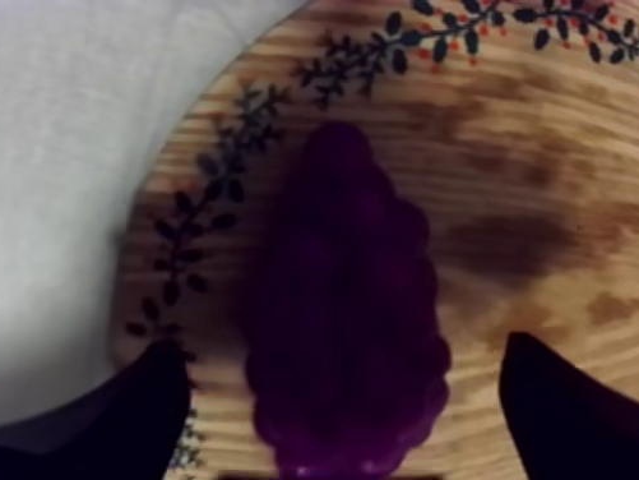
distance from camera to the round wooden board at (x=559, y=166):
0.158 m
pixel (x=376, y=229) depth (from camera):
0.128 m
pixel (x=31, y=322) depth:
0.166 m
distance pixel (x=1, y=273) to the round wooden board at (x=559, y=166):
0.207 m
which nearer pixel (x=380, y=201) vs pixel (x=1, y=273):
pixel (x=380, y=201)
pixel (x=291, y=87) z-depth:
0.140 m
